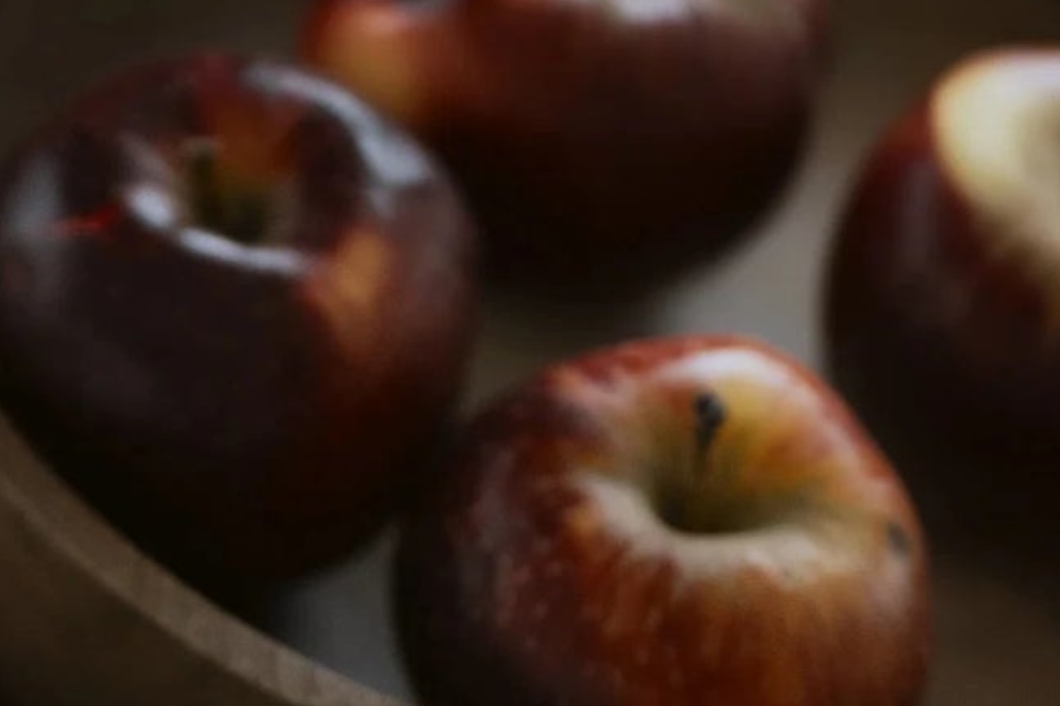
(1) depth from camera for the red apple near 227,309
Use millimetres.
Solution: 693
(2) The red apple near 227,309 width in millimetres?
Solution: 81
